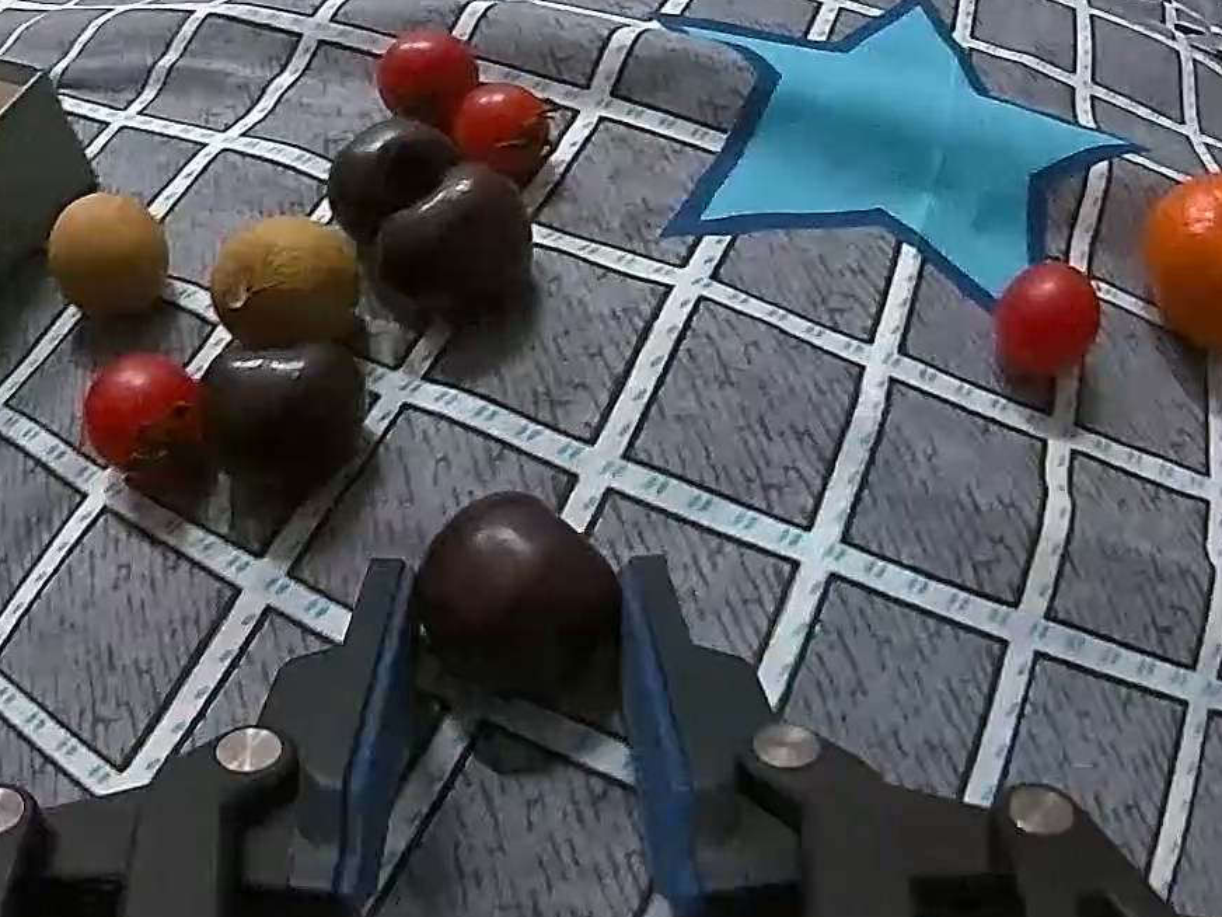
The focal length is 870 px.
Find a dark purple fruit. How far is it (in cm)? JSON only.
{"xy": [513, 599], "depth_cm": 11.2}
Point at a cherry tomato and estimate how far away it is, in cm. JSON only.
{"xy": [1050, 307], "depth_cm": 13.7}
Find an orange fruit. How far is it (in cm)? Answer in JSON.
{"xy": [1221, 251], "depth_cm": 13.0}
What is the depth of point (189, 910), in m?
0.056
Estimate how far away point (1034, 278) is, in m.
0.141
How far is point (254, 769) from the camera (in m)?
0.074
